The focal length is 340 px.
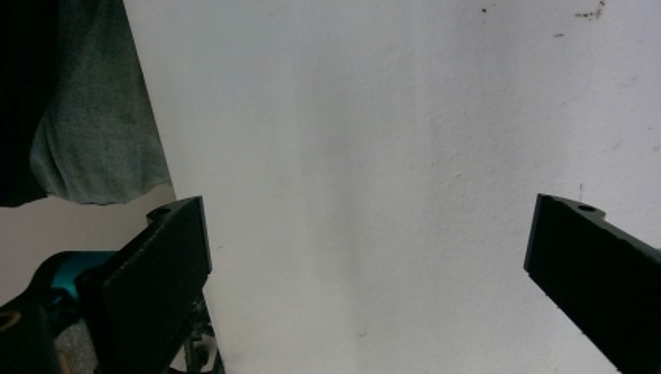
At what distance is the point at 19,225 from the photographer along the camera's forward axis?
108.6 cm

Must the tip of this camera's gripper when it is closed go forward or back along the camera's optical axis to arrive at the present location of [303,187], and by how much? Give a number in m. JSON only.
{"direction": "forward", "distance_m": 0.092}

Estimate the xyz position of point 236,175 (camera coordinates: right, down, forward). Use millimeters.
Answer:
(-57, -7, 205)

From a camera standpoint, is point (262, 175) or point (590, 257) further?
point (262, 175)

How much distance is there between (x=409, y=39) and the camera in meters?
0.180

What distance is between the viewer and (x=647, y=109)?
183 mm

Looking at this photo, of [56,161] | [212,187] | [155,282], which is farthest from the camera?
[56,161]

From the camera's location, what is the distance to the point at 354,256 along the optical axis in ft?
0.706

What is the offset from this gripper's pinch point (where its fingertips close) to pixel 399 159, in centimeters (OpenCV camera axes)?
(3.2, -2.2, 8.5)

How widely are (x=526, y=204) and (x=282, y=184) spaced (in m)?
0.145

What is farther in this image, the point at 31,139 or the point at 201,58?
the point at 31,139

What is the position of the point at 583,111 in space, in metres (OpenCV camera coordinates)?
(0.140, -0.041, 0.185)

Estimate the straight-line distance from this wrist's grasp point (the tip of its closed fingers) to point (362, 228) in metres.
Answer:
0.100

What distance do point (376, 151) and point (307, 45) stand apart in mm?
70

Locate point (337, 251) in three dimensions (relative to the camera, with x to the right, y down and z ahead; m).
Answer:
(0.005, 0.041, 0.215)

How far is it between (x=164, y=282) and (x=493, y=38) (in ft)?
0.618

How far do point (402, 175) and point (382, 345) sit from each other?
0.396ft

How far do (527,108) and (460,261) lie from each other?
0.320ft

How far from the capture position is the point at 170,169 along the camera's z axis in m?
0.208

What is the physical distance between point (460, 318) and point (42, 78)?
1.172 feet

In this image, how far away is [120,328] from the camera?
6.1 cm

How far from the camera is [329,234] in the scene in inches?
8.35

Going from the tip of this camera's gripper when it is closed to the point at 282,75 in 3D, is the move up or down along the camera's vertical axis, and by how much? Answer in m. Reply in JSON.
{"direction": "up", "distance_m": 0.068}

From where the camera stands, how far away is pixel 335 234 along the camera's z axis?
212mm

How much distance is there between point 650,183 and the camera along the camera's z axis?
0.193 metres

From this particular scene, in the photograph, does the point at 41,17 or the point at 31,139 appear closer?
the point at 41,17

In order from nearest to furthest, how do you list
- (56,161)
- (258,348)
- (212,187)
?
(212,187), (258,348), (56,161)
